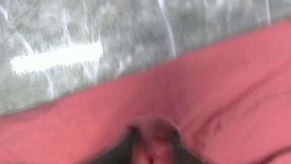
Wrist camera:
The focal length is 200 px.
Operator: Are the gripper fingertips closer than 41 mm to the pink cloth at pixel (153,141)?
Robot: no
